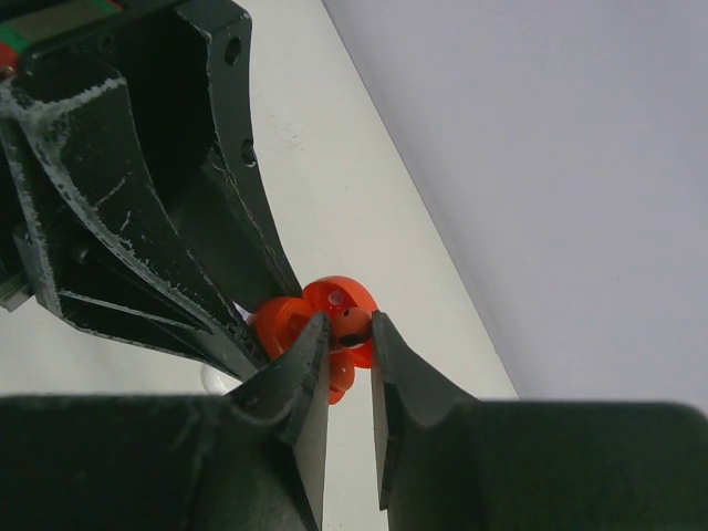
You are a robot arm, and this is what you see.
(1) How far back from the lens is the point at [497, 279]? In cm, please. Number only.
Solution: 73.7
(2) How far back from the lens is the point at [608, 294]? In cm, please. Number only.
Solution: 63.7
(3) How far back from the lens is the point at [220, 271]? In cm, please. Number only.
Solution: 17.2
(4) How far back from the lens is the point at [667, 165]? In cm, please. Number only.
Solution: 55.3
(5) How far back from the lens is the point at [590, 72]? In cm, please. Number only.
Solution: 57.4
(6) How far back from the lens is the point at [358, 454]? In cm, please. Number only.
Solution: 47.6
